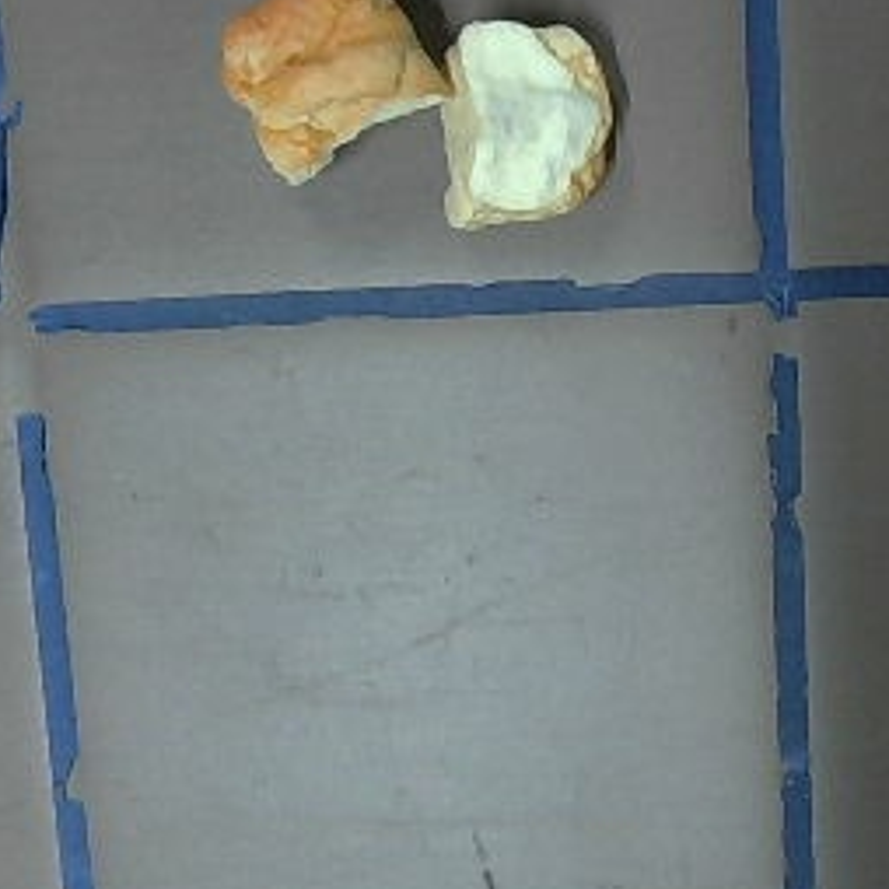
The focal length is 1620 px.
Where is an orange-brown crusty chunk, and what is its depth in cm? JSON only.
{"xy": [327, 61], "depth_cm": 45.4}
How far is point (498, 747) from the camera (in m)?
0.528
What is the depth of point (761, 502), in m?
0.513
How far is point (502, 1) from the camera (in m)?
0.490
